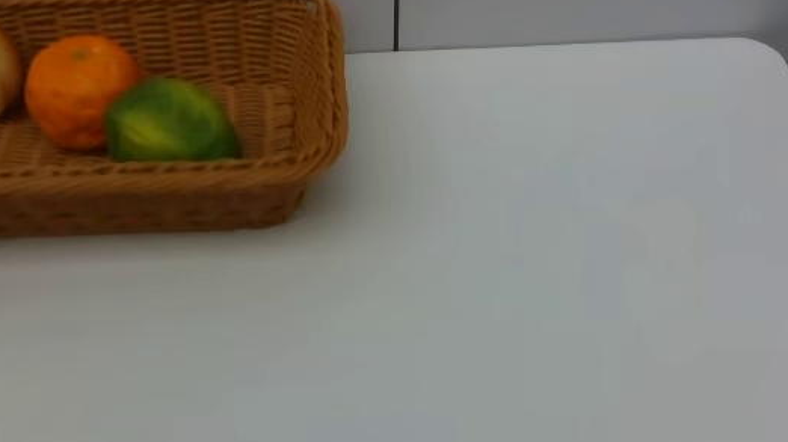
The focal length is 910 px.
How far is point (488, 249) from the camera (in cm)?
52.8
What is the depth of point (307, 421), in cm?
45.1
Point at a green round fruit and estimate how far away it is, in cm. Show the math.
Position in the image: (168, 118)
Edge pixels: (106, 119), (227, 119)
Size in pixels = 227 - 106 = 121 px
True size ≈ 6.8 cm
Depth = focal length × true size / size in pixels = 910 × 6.8 / 121 = 51.1 cm
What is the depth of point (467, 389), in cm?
46.0
